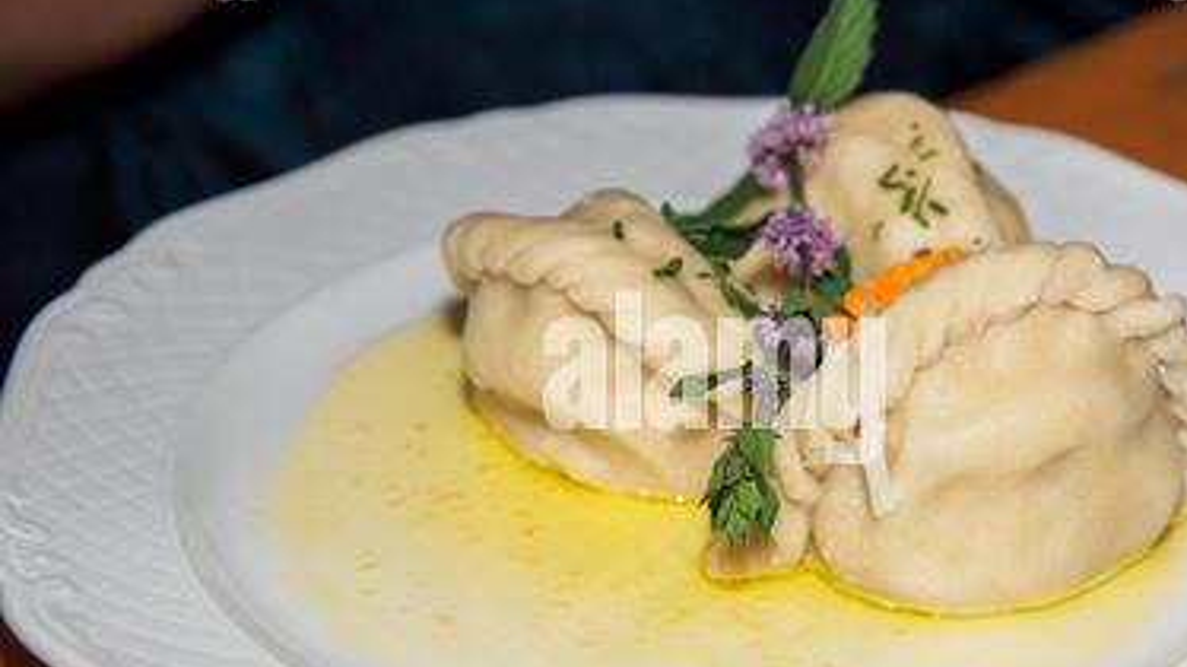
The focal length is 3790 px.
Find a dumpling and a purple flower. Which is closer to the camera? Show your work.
Dumpling: at (1004, 439), depth: about 63.3 cm
Purple flower: at (788, 144), depth: about 70.5 cm
Depths: 63.3 < 70.5
Closer: dumpling
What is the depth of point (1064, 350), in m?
0.635
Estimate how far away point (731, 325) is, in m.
0.665
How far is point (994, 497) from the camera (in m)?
0.636
